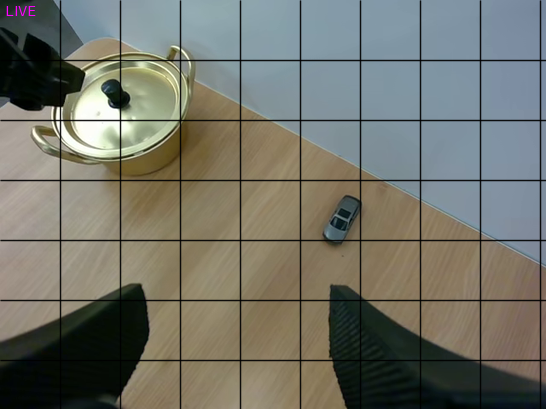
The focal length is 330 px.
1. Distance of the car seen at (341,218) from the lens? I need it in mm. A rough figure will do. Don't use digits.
three hundred ninety-eight millimetres
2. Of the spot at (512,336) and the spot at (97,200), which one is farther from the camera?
the spot at (97,200)
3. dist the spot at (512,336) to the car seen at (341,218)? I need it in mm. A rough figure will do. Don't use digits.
two hundred twenty-two millimetres
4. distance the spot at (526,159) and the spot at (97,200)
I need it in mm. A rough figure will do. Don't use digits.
four hundred eighty-five millimetres
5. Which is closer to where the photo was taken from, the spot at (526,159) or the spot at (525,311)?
the spot at (526,159)
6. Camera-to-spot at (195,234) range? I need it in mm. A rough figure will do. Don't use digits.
four hundred fifteen millimetres
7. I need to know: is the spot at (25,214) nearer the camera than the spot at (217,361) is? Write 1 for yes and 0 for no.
0
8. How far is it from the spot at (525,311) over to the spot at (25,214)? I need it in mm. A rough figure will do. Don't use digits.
six hundred twenty-four millimetres
